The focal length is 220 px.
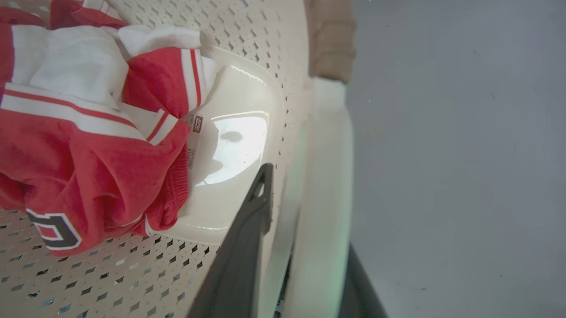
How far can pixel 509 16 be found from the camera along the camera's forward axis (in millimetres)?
406
